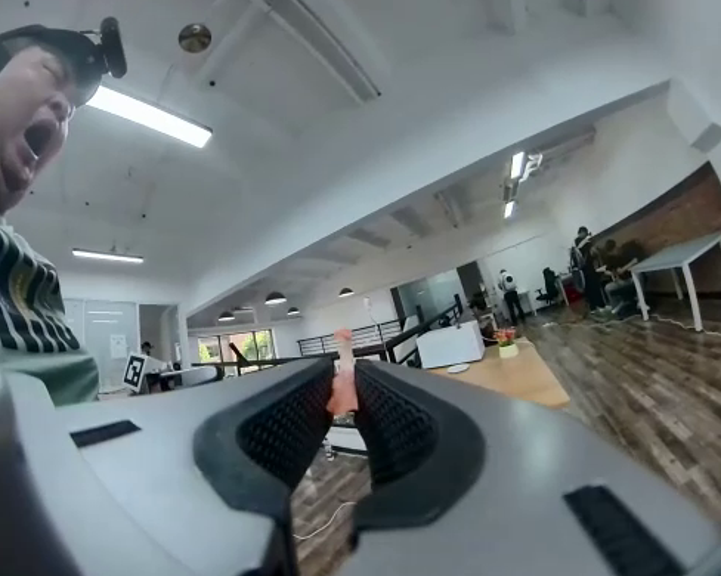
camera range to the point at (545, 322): 432 centimetres
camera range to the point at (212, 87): 139 centimetres
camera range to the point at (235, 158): 249 centimetres
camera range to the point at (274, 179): 270 centimetres
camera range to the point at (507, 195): 384 centimetres
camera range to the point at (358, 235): 567 centimetres
